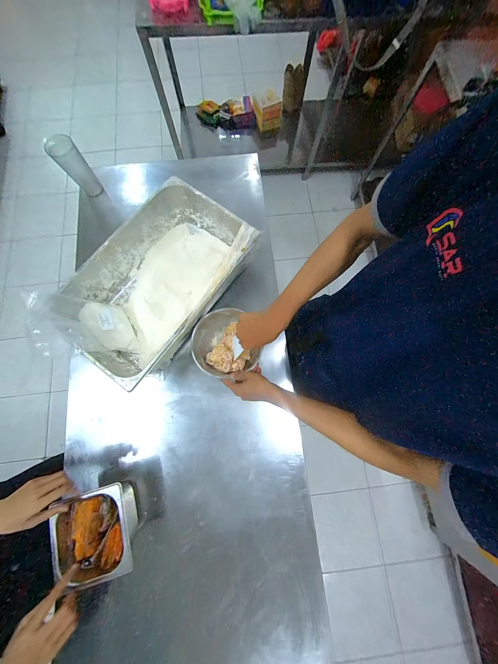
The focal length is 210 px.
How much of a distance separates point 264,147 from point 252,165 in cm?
150.9

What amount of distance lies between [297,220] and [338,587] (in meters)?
2.664

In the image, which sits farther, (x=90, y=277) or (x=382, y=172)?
(x=382, y=172)

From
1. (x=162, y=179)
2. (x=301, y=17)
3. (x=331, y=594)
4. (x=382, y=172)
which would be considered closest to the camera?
(x=162, y=179)

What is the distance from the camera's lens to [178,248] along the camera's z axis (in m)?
0.728

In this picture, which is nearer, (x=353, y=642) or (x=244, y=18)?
(x=244, y=18)

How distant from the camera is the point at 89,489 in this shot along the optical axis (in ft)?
1.798

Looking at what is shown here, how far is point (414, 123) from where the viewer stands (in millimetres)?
1369

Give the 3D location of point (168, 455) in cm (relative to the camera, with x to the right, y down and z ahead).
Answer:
(-22.8, 34.9, 60.1)

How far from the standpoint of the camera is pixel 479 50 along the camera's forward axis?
100.8 centimetres

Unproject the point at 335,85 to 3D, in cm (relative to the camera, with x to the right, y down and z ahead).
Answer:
(57.9, -165.4, 143.3)

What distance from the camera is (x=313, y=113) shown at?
1902 mm

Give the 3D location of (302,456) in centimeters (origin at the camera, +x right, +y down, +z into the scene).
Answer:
(15.0, 34.8, 59.8)

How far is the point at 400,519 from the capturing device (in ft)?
5.223

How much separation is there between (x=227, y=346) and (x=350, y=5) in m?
1.741

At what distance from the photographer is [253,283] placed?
0.713m

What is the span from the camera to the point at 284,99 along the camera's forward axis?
1.701 meters

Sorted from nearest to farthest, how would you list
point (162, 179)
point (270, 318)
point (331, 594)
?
point (270, 318), point (162, 179), point (331, 594)

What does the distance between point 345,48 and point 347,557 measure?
10.465 ft

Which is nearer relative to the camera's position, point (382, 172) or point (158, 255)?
point (158, 255)

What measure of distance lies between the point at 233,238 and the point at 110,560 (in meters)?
0.866

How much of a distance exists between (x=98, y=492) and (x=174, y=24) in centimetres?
185.4

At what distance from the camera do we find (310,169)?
1.805 m
